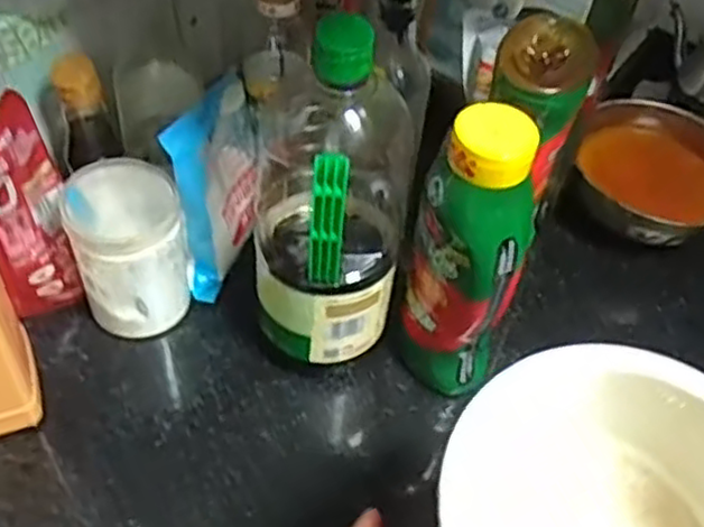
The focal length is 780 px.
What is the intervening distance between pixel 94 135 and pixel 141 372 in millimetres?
192

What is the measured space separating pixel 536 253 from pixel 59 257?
423 millimetres

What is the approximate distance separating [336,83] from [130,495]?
1.065ft

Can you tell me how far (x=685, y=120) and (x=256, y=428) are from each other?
0.526 metres

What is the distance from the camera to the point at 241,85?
665mm

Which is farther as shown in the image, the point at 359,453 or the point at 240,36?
the point at 240,36

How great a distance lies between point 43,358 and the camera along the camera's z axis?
631mm

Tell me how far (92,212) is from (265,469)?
0.759 ft

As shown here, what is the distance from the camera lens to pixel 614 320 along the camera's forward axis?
715 millimetres

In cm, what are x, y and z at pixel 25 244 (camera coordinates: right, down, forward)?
(-24.7, -1.4, 60.1)

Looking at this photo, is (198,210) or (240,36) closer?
(198,210)

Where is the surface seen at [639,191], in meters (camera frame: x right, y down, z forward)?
(0.289, -0.073, 0.783)

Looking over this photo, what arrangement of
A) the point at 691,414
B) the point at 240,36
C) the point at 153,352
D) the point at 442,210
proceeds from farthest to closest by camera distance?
the point at 240,36
the point at 153,352
the point at 442,210
the point at 691,414

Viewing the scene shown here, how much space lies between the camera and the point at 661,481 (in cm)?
43.3

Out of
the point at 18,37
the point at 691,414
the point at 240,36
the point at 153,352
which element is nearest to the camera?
the point at 691,414

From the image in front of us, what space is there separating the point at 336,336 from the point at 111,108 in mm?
261

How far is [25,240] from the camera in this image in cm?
60.1

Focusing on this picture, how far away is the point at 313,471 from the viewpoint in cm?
58.5

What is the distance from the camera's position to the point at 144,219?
2.109 feet

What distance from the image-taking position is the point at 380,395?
630mm

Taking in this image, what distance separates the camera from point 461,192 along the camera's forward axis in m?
0.504

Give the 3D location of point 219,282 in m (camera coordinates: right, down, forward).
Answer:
(-0.115, 0.016, 0.684)

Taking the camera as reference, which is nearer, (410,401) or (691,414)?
(691,414)
